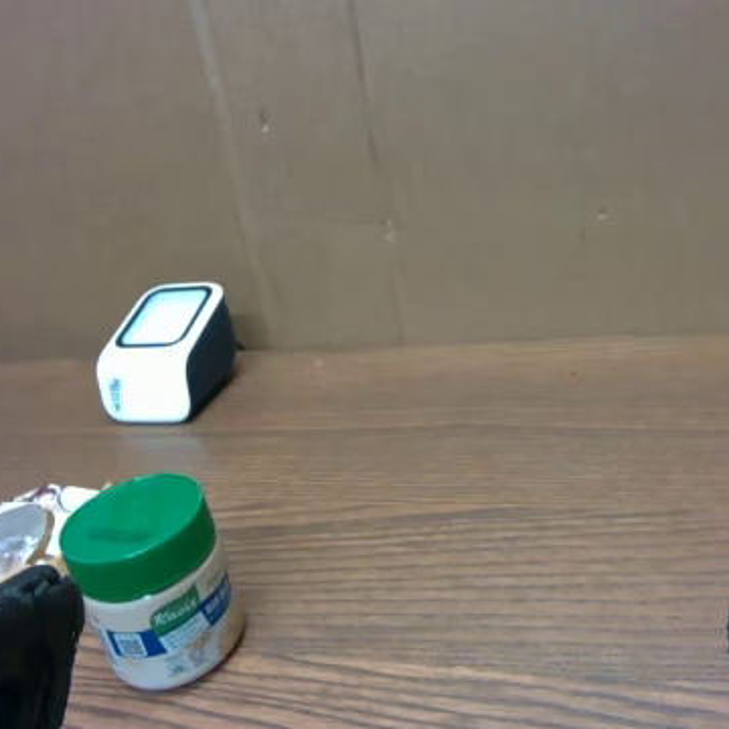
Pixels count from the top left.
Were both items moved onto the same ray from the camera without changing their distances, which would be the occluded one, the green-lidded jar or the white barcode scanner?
The white barcode scanner.

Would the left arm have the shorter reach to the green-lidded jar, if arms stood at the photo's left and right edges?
Yes.

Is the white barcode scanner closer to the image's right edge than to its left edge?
No.

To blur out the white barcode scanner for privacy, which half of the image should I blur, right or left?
Left.

